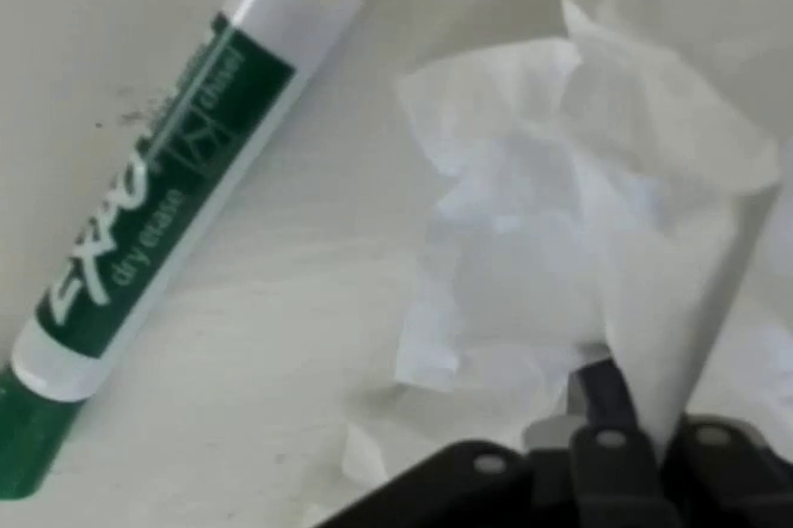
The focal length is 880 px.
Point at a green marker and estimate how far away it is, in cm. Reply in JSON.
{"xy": [292, 5], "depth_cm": 14.4}
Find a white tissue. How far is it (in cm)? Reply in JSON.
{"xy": [721, 104], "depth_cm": 14.3}
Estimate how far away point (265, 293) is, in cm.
17.7
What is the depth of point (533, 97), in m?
0.159
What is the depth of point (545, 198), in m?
0.162
